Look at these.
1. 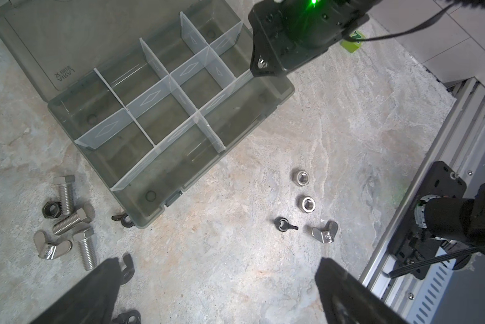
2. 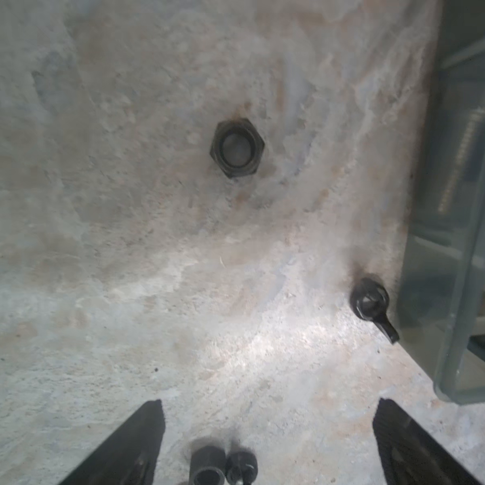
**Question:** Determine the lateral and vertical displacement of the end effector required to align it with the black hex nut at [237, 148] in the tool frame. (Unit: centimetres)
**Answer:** Slide 1.3 cm to the left and 7.4 cm up.

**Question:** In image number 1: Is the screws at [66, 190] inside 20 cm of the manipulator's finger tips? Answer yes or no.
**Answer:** No.

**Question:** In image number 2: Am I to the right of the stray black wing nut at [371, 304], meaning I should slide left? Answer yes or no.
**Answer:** No.

